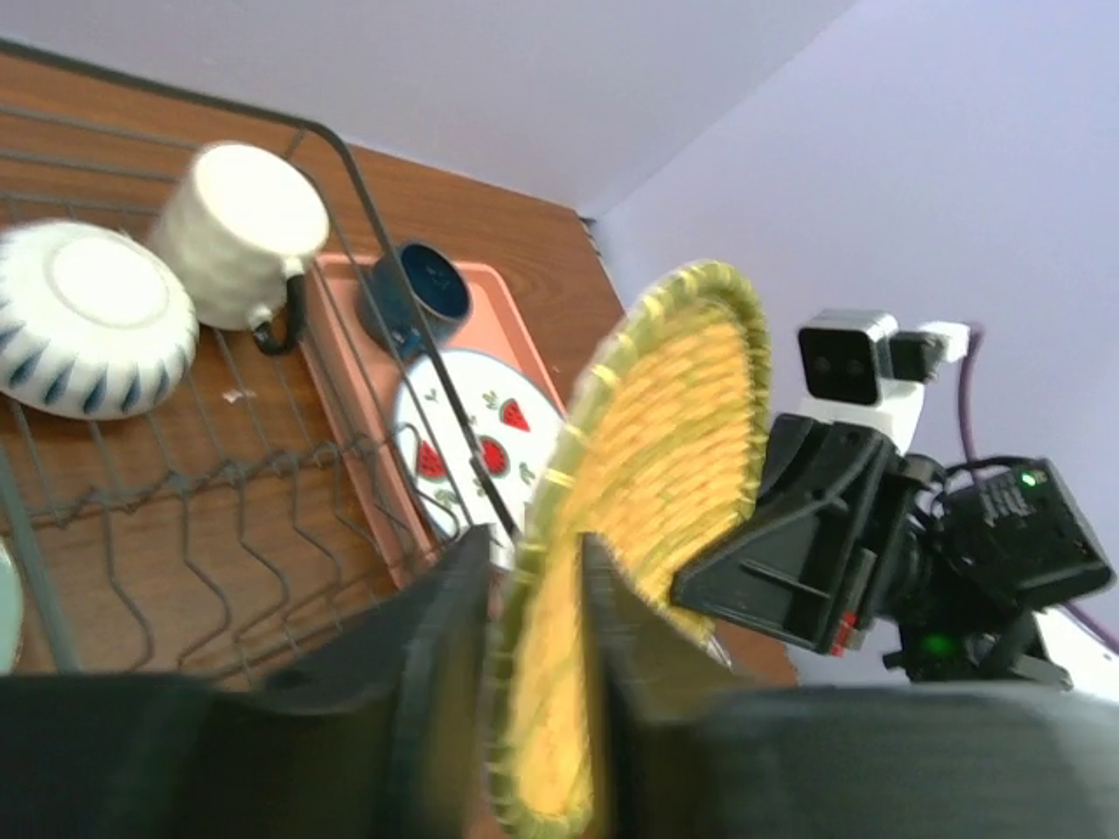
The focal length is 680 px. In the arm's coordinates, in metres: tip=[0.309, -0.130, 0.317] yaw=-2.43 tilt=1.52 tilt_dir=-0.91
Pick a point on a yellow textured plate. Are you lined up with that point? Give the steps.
Yellow textured plate: pixel (654, 471)
Where the gripper would land if it went straight down: (533, 537)
Error right in the image: about 0.064 m
Error up in the image: about 0.054 m
Image right, in the arm's axes = (cos(yaw), sin(yaw)) = (cos(-2.43), sin(-2.43)) = (-0.757, -0.653)
Image up, in the arm's axes = (-sin(yaw), cos(yaw)) = (0.653, -0.757)
Move = error right * image right + error up * image up = 0.064 * (-0.757, -0.653) + 0.054 * (0.653, -0.757) = (-0.013, -0.083) m
New position = tip + move = (0.309, -0.130) + (-0.013, -0.083) = (0.296, -0.213) m
Distance to move = sqrt((-0.013)^2 + (-0.083)^2) = 0.084 m
Lined up (within 0.02 m)? 0.084 >= 0.02, so no
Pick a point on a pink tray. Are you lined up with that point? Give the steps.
Pink tray: pixel (362, 371)
Where the gripper would land if it went straight down: (533, 537)
Error right in the image: about 0.057 m (as if seen from straight overhead; perspective puts the point's pixel left of the landing spot)
Error up in the image: about 0.259 m
Image right, in the arm's axes = (cos(yaw), sin(yaw)) = (cos(-2.43), sin(-2.43)) = (-0.757, -0.653)
Image up, in the arm's axes = (-sin(yaw), cos(yaw)) = (0.653, -0.757)
Move = error right * image right + error up * image up = 0.057 * (-0.757, -0.653) + 0.259 * (0.653, -0.757) = (0.126, -0.233) m
New position = tip + move = (0.309, -0.130) + (0.126, -0.233) = (0.435, -0.363) m
Distance to move = sqrt(0.126^2 + (-0.233)^2) = 0.265 m
Lined up (within 0.02 m)? 0.265 >= 0.02, so no
